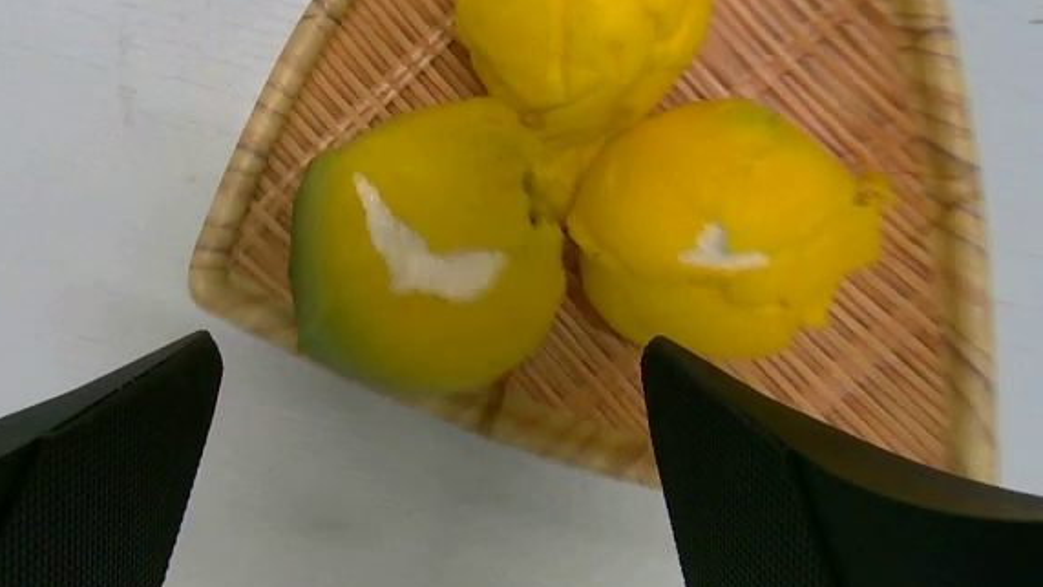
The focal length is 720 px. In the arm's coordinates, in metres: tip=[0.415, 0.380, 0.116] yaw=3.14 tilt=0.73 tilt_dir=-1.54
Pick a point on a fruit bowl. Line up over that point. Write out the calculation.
Fruit bowl: at (404, 68)
Where the gripper would land: (435, 326)
Offset right in the image ~ -0.012 m
Offset up in the image ~ 0.066 m
Image right, in the arm's axes = (cos(yaw), sin(yaw)) = (cos(3.14), sin(3.14)) = (-1.000, 0.002)
Image up, in the arm's axes = (-sin(yaw), cos(yaw)) = (-0.002, -1.000)
Move = offset right * image right + offset up * image up = -0.012 * (-1.000, 0.002) + 0.066 * (-0.002, -1.000) = (0.012, -0.066) m
Goal = tip + move = (0.415, 0.380) + (0.012, -0.066) = (0.427, 0.314) m
Length of the move = sqrt(0.012**2 + (-0.066)**2) = 0.067 m
Lined up before moving (within 0.02 m)? 0.067 >= 0.02, so no
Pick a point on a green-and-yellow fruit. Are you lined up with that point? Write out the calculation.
Green-and-yellow fruit: at (428, 266)
Where the gripper would land: (435, 326)
Offset right in the image ~ -0.002 m
Offset up in the image ~ 0.015 m
Image right, in the arm's axes = (cos(yaw), sin(yaw)) = (cos(3.14), sin(3.14)) = (-1.000, 0.002)
Image up, in the arm's axes = (-sin(yaw), cos(yaw)) = (-0.002, -1.000)
Move = offset right * image right + offset up * image up = -0.002 * (-1.000, 0.002) + 0.015 * (-0.002, -1.000) = (0.002, -0.015) m
Goal = tip + move = (0.415, 0.380) + (0.002, -0.015) = (0.417, 0.365) m
Length of the move = sqrt(0.002**2 + (-0.015)**2) = 0.015 m
Lined up (within 0.02 m)? 0.015 < 0.02, so yes
